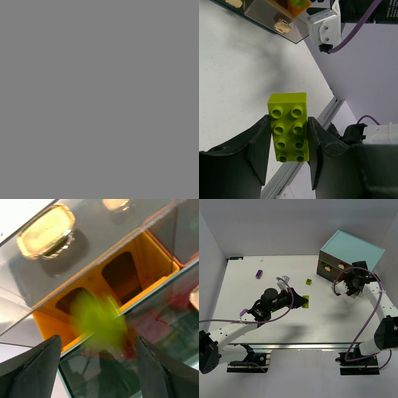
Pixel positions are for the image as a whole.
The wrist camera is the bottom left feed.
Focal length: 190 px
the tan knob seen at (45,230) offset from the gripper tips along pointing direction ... 3.1 cm
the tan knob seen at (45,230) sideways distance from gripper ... 3.1 cm left
